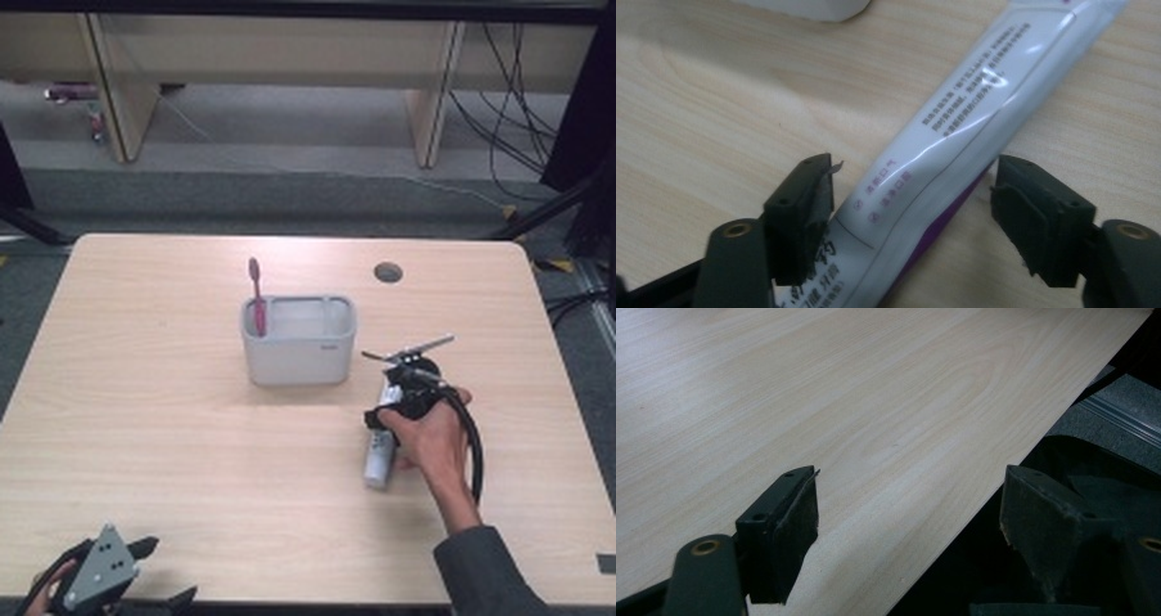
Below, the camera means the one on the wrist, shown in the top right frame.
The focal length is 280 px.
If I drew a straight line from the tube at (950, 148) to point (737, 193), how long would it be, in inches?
roughly 4.1 inches
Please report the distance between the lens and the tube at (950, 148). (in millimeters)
roughly 93 millimeters
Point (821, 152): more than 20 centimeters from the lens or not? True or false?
false
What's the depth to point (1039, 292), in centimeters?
roughly 10.9 centimeters
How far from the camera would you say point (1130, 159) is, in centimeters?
roughly 11.2 centimeters
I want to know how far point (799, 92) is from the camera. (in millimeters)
roughly 136 millimeters
